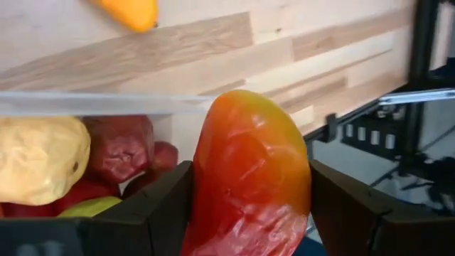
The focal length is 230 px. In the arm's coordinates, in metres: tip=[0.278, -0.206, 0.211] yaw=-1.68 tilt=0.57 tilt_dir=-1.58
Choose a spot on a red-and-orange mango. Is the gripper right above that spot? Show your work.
Red-and-orange mango: at (249, 174)
Spot straight below the gripper: (250, 170)
Error right in the picture: about -0.012 m
Error up in the picture: about 0.009 m
Picture right, in the arm's axes = (cos(yaw), sin(yaw)) = (cos(-1.68), sin(-1.68)) = (-0.109, -0.994)
Picture up, in the arm's axes = (-sin(yaw), cos(yaw)) = (0.994, -0.109)
Move = error right * picture right + error up * picture up = -0.012 * (-0.109, -0.994) + 0.009 * (0.994, -0.109) = (0.010, 0.011) m
Target = tip + move = (0.278, -0.206) + (0.010, 0.011) = (0.288, -0.195) m
Length of the move = sqrt(0.010^2 + 0.011^2) = 0.015 m
Lined up (within 0.02 m)? 0.015 < 0.02, so yes
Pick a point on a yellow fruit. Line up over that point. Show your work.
Yellow fruit: at (39, 158)
Spot straight below the gripper: (250, 170)
Error right in the picture: about -0.093 m
Error up in the picture: about -0.008 m (as if seen from straight overhead; perspective puts the point's pixel above the landing spot)
Picture right, in the arm's axes = (cos(yaw), sin(yaw)) = (cos(-1.68), sin(-1.68)) = (-0.109, -0.994)
Picture up, in the arm's axes = (-sin(yaw), cos(yaw)) = (0.994, -0.109)
Move = error right * picture right + error up * picture up = -0.093 * (-0.109, -0.994) + (-0.008) * (0.994, -0.109) = (0.002, 0.093) m
Target = tip + move = (0.278, -0.206) + (0.002, 0.093) = (0.280, -0.113) m
Length of the move = sqrt(0.002^2 + 0.093^2) = 0.093 m
Lined up already (within 0.02 m)? 0.093 >= 0.02, so no
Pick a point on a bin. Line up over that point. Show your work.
Bin: at (107, 104)
Spot straight below the gripper: (250, 170)
Error right in the picture: about -0.040 m
Error up in the picture: about 0.003 m
Picture right, in the arm's axes = (cos(yaw), sin(yaw)) = (cos(-1.68), sin(-1.68)) = (-0.109, -0.994)
Picture up, in the arm's axes = (-sin(yaw), cos(yaw)) = (0.994, -0.109)
Move = error right * picture right + error up * picture up = -0.040 * (-0.109, -0.994) + 0.003 * (0.994, -0.109) = (0.007, 0.039) m
Target = tip + move = (0.278, -0.206) + (0.007, 0.039) = (0.285, -0.167) m
Length of the move = sqrt(0.007^2 + 0.039^2) = 0.040 m
Lined up already (within 0.02 m)? 0.040 >= 0.02, so no
